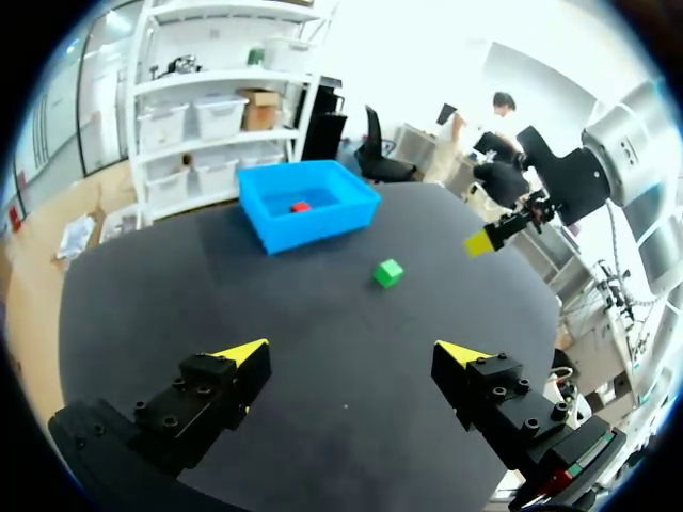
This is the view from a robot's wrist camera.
Along the viewing direction, how far away is point [257, 186]?
Answer: 15.6in
Which is closest to the camera between point [251, 266] and point [360, 158]?
Answer: Point [251, 266]
Depth to point [191, 105], please.
Answer: 31.7in
camera to point [169, 275] distance pls
Answer: 9.6in
How far is the green cube at [388, 272] from where the picture was taken?
Answer: 13.6in
